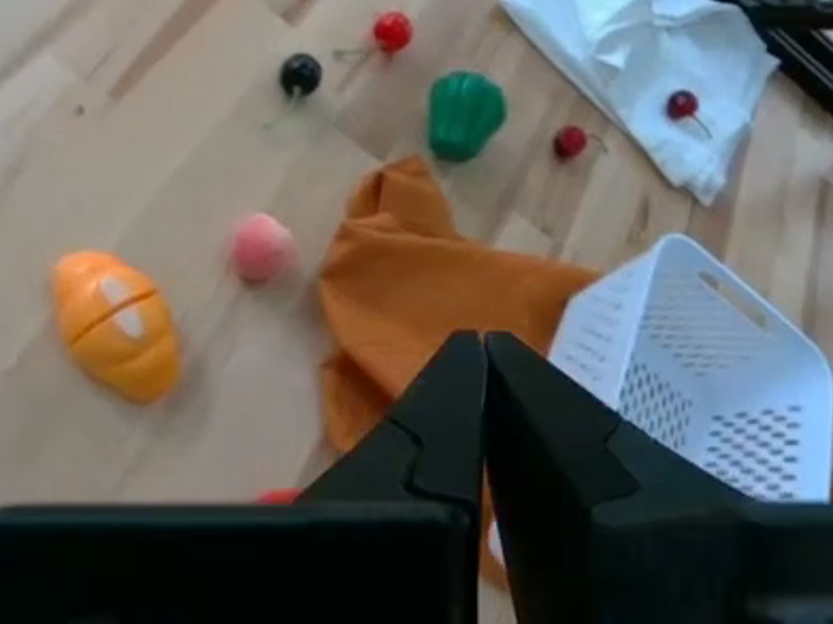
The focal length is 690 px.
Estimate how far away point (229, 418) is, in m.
0.327
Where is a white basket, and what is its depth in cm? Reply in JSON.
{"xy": [674, 343], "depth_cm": 44.8}
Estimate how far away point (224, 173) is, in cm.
36.9
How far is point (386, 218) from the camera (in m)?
0.382
